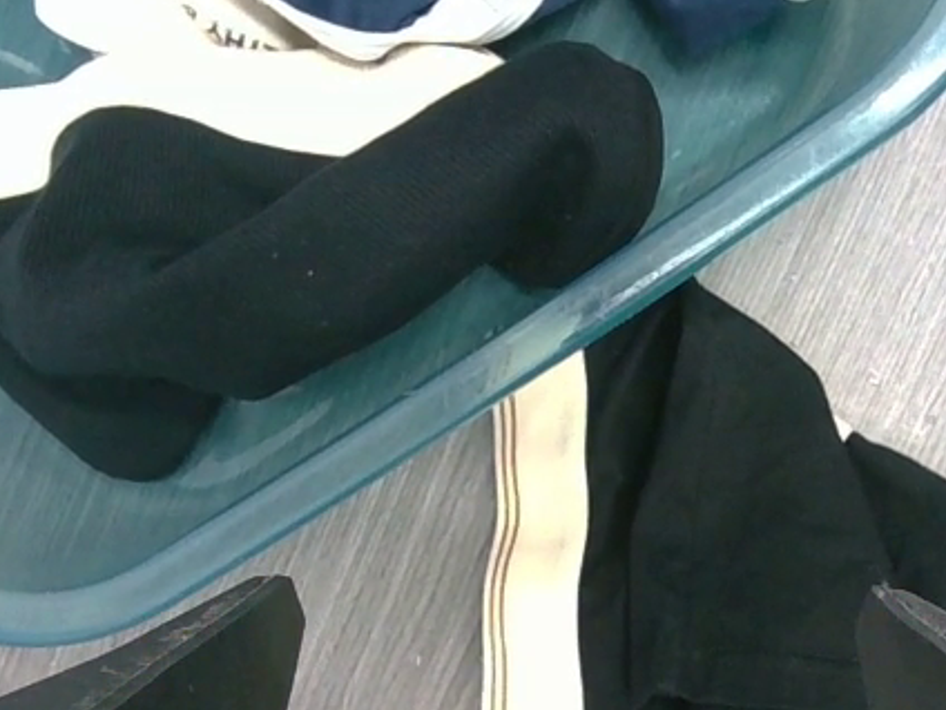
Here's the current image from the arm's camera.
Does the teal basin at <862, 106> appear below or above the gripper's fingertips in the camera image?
Above.
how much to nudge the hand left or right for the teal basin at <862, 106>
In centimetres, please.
Right by 6.6 centimetres.
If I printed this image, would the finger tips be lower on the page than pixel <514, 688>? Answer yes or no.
No.
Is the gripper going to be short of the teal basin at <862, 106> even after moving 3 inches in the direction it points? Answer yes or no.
Yes.
